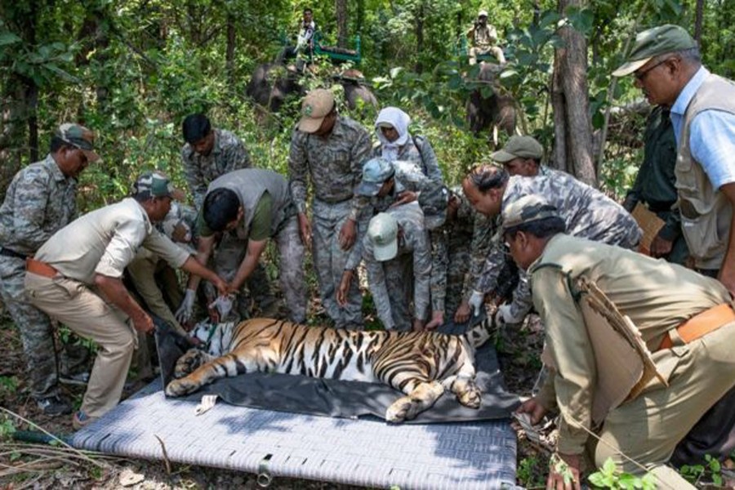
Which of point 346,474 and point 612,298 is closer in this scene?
point 612,298

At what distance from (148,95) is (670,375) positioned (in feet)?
20.0

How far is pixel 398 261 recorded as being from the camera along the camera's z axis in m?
5.59

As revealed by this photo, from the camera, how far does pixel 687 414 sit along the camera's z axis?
3.09 m

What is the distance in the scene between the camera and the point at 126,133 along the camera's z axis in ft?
22.6

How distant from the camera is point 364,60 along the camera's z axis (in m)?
16.4

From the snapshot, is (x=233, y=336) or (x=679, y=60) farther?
(x=233, y=336)

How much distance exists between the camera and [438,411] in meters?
4.39

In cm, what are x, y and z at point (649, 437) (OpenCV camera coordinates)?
(134, 91, 310)

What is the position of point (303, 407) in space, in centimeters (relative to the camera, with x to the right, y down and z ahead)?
(-45, 114, 456)

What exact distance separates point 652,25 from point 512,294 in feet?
8.74

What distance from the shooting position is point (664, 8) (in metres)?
5.40

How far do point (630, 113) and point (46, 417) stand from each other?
6490 mm

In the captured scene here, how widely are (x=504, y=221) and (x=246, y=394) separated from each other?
7.93 ft

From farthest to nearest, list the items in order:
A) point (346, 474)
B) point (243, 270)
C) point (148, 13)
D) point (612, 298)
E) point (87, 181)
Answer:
point (148, 13)
point (87, 181)
point (243, 270)
point (346, 474)
point (612, 298)

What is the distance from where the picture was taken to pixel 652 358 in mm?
2979

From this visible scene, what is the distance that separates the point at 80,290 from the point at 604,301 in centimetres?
349

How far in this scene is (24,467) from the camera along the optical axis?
407 cm

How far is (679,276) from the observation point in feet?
10.2

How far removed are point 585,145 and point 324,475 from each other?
3.80 metres

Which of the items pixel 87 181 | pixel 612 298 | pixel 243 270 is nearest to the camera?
pixel 612 298

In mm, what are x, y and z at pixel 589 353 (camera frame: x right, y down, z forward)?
(1044, 510, 3080)

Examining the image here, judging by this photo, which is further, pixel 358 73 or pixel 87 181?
pixel 358 73
